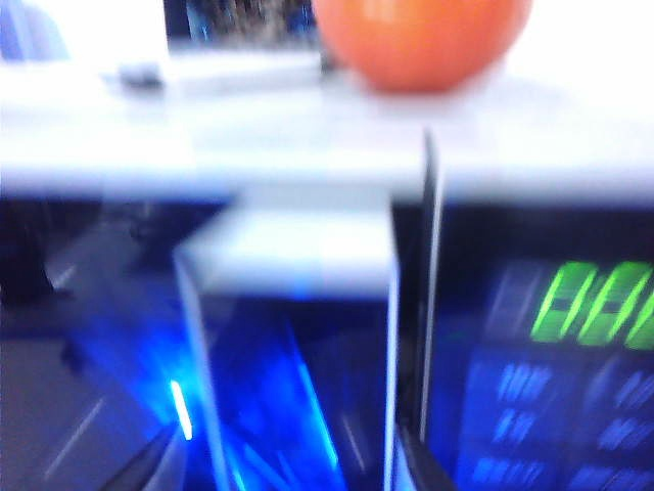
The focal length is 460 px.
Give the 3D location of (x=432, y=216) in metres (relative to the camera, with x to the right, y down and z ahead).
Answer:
(0.021, -0.006, 0.100)

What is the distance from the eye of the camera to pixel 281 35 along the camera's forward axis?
55.6 centimetres

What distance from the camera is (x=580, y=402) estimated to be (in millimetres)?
113

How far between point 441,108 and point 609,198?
2.78 inches

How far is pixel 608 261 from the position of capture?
0.322 feet

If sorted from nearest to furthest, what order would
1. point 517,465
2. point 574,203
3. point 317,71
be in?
point 574,203, point 517,465, point 317,71

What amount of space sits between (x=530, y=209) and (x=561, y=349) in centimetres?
3.6

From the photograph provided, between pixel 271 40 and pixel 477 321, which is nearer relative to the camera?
pixel 477 321

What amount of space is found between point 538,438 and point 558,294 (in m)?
0.043

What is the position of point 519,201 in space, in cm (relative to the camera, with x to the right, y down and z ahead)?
(3.8, -0.9, 9.5)

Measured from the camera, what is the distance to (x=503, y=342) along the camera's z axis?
0.361ft

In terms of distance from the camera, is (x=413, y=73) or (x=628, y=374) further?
(x=413, y=73)

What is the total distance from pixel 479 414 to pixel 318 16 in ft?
0.443

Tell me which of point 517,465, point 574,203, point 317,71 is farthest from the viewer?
point 317,71

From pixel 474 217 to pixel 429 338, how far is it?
0.033 metres

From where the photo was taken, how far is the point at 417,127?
13.1cm

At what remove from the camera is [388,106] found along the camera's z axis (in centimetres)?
16.3

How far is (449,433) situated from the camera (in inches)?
4.90

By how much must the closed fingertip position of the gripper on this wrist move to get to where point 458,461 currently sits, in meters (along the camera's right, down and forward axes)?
(0.043, 0.022, 0.032)

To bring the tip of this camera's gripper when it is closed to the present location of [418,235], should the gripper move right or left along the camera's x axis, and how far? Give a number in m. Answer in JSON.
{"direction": "right", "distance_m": 0.028}

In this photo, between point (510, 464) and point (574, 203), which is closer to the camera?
point (574, 203)

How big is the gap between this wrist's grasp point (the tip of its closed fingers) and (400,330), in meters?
0.036

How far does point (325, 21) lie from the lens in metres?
0.156

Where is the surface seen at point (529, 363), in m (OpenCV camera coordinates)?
(0.047, 0.028, 0.111)

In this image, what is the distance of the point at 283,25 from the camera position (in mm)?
554
